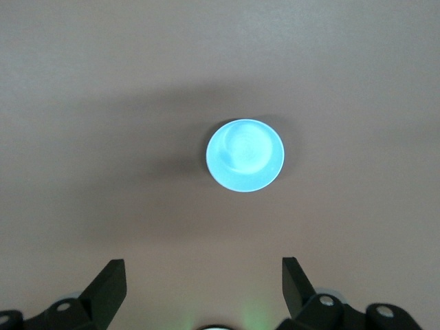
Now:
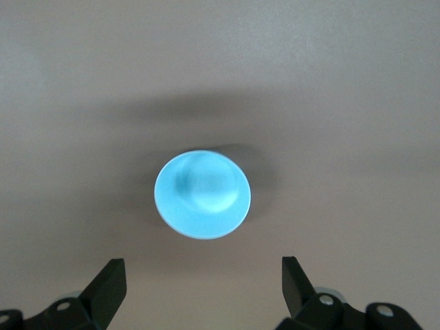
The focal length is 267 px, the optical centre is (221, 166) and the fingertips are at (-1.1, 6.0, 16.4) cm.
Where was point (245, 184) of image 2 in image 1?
[280, 144]
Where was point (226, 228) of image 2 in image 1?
[261, 183]
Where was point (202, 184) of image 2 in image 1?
[241, 147]
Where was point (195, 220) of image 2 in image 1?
[234, 178]
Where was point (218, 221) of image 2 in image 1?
[254, 178]
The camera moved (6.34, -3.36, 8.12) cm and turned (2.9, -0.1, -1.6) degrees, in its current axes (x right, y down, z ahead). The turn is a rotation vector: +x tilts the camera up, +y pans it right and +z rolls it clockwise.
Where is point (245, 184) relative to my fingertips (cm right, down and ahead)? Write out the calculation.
Same point in image 1: (280, 144)
Lens distortion: small
With the camera's turn undone = (280, 144) rotated by (-2.9, 0.1, 1.6) degrees = (281, 159)
Parallax in x = 281 − 245 = 36 px
Pixels from centre = 281 − 221 = 60 px
Depth = (focal length × move right − pixels from centre × move ahead) ÷ parallax = (267 × 6.34 − 60 × 8.12) ÷ 36 = (1692.78 − 487.2) ÷ 36 = 1205.58 ÷ 36 = 33.5 cm
Right of the camera = (x − centre x) × depth ÷ focal length = (245 − 221) × 33.5 ÷ 267 = 3.0 cm
Down from the camera = (y − centre y) × depth ÷ focal length = (184 − 166) × 33.5 ÷ 267 = 2.3 cm
From the fingertips = (right, down, depth) − fingertips = (3.0, 2.3, 33.5) − (-1.1, 6.0, 16.4) = (4.1, -3.7, 17.1) cm
Between the fingers? no
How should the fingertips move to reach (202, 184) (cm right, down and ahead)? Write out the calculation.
Same point in image 1: (241, 147)
Lens distortion: small
With the camera's turn undone = (241, 147) rotated by (-2.9, 0.1, 1.6) degrees = (242, 161)
Parallax in x = 242 − 202 = 40 px
Pixels from centre = 242 − 221 = 21 px
Depth = (focal length × move right − pixels from centre × move ahead) ÷ parallax = (267 × 6.34 − 21 × 8.12) ÷ 40 = (1692.78 − 170.52) ÷ 40 = 1522.26 ÷ 40 = 38.1 cm
Right of the camera = (x − centre x) × depth ÷ focal length = (202 − 221) × 38.1 ÷ 267 = -2.7 cm
Down from the camera = (y − centre y) × depth ÷ focal length = (184 − 166) × 38.1 ÷ 267 = 2.6 cm
From the fingertips = (right, down, depth) − fingertips = (-2.7, 2.6, 38.1) − (-1.1, 6.0, 16.4) = (-1.6, -3.4, 21.7) cm
Between the fingers? no
